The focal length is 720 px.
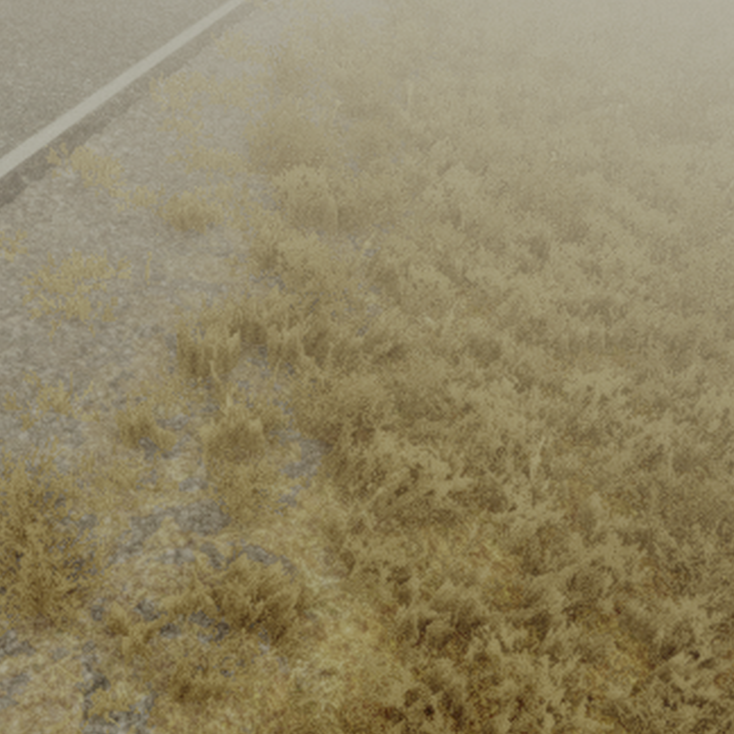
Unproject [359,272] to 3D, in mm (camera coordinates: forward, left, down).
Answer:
(6939, 89, -867)

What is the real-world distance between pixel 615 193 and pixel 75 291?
6261 millimetres

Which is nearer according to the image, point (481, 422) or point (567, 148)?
point (481, 422)

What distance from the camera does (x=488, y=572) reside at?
170 inches

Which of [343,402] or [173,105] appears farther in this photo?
[173,105]

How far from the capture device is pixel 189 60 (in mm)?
10119

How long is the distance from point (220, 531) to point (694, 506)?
3187mm

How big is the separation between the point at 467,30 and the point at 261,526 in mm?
11738

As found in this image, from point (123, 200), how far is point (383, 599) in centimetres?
483

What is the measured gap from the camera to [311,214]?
723cm

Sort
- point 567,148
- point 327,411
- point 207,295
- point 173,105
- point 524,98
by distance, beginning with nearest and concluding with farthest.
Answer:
point 327,411, point 207,295, point 173,105, point 567,148, point 524,98

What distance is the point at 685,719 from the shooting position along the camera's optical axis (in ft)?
12.2

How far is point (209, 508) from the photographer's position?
14.5 feet

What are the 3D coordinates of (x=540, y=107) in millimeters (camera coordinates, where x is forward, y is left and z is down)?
(11042, -2526, -3775)

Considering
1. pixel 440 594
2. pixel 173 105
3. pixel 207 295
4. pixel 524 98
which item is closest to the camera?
pixel 440 594

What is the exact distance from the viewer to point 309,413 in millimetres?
4999

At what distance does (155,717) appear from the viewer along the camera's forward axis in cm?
340

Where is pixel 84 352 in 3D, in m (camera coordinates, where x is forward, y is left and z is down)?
(5.29, 2.08, -0.09)

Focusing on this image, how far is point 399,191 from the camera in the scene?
24.6 ft

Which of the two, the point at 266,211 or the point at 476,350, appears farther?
the point at 266,211

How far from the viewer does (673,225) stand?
8288 millimetres

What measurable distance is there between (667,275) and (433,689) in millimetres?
5344

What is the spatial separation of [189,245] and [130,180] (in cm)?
130
